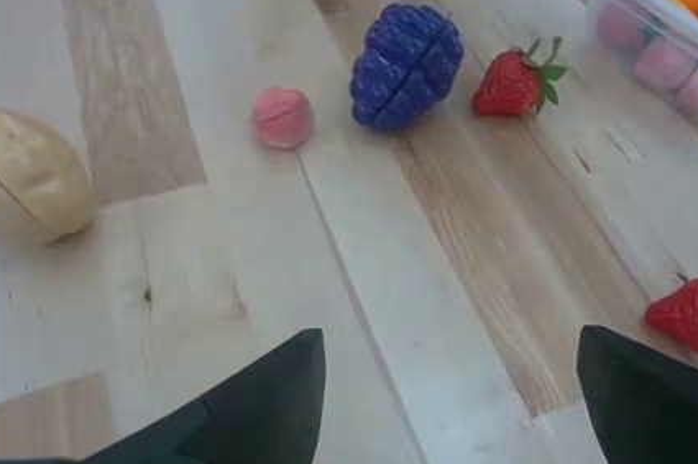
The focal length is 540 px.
Determine how far the end effector tips are from the tan potato at x=12, y=168. Use inches. Format: JSON
Answer:
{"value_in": 6.9}
